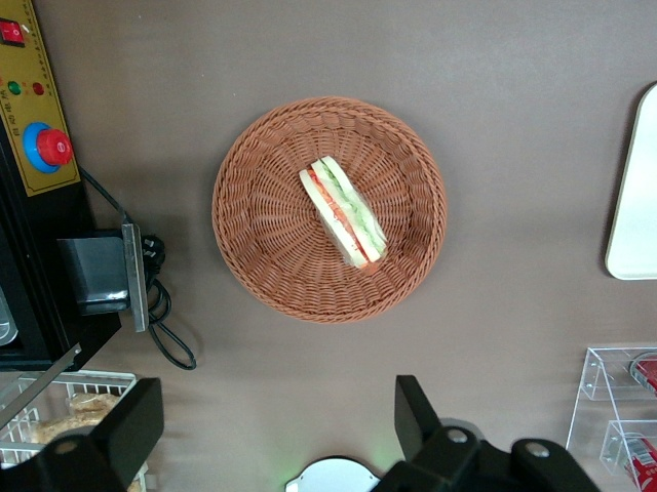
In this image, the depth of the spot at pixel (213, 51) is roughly 19 in.
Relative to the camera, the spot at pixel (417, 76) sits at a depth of 19 in.
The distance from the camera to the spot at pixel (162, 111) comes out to 20 in.
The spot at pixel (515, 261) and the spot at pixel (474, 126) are 8 in apart.
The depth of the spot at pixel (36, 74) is 18 in.
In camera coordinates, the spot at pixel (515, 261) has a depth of 22 in.
